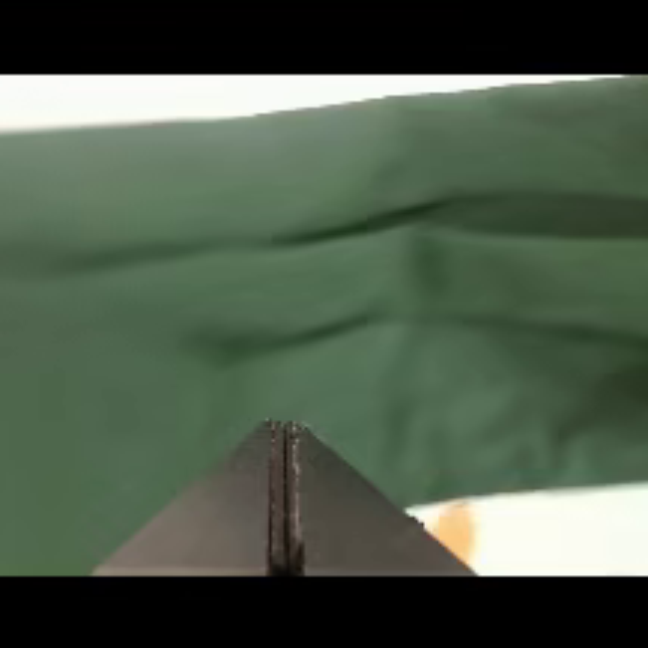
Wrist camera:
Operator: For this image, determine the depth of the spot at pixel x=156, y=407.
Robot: Roughly 26.0 cm from the viewpoint.
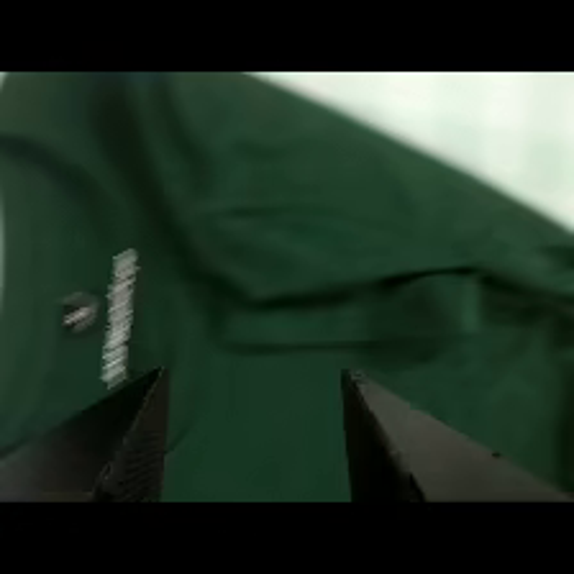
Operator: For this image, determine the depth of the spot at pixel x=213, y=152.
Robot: Roughly 29.4 cm from the viewpoint.
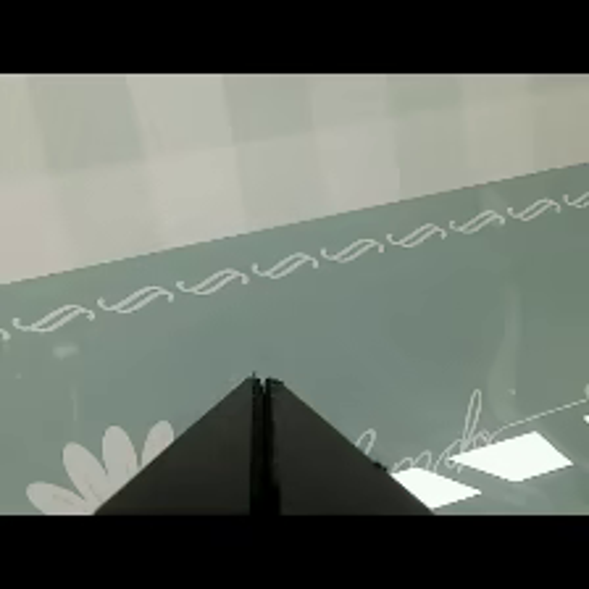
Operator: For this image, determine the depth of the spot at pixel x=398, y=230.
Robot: Roughly 30.4 cm from the viewpoint.
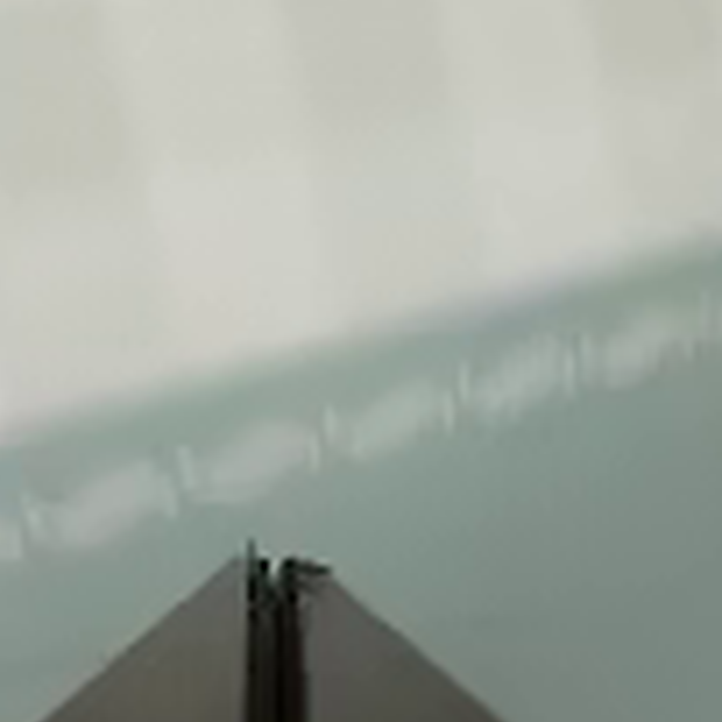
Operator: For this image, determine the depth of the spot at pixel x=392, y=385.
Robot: Roughly 37.2 cm from the viewpoint.
